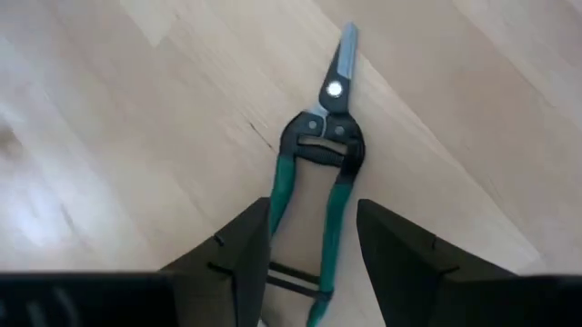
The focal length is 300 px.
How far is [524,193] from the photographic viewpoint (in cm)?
14.6

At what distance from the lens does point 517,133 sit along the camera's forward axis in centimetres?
14.5

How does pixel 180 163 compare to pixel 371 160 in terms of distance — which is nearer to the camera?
pixel 371 160

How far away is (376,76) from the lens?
0.162 m

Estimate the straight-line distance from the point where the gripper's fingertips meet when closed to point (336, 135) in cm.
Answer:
6.2

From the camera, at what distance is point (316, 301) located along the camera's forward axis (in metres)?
0.170

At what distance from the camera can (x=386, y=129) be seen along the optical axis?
0.530ft

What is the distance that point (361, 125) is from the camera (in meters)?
0.165

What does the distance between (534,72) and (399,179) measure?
0.267ft

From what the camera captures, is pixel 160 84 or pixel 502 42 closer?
pixel 502 42

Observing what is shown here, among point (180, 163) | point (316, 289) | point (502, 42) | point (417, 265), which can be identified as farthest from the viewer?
point (180, 163)

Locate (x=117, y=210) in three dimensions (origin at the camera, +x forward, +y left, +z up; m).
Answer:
(0.214, 0.125, -0.036)

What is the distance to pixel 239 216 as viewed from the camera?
8.7 centimetres

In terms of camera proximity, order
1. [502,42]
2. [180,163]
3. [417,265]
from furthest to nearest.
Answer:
1. [180,163]
2. [502,42]
3. [417,265]

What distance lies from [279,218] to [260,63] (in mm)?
94

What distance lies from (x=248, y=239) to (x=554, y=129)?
0.158 metres

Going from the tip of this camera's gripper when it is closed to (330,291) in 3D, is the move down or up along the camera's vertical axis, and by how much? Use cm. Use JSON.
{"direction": "down", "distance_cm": 5.5}

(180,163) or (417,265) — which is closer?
(417,265)

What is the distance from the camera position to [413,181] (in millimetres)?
159

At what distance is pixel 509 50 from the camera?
0.474ft

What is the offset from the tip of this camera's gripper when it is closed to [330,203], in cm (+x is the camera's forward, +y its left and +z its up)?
(5.3, -1.2, -0.5)

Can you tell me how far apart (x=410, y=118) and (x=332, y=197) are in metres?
0.060

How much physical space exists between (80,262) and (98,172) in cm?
7.4

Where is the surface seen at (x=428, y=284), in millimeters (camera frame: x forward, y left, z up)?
(62, -29, -26)

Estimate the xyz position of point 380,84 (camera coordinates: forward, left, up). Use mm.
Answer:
(161, -50, 42)

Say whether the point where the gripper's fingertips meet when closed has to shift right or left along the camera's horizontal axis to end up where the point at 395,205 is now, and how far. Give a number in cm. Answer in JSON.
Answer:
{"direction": "right", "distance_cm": 4.7}
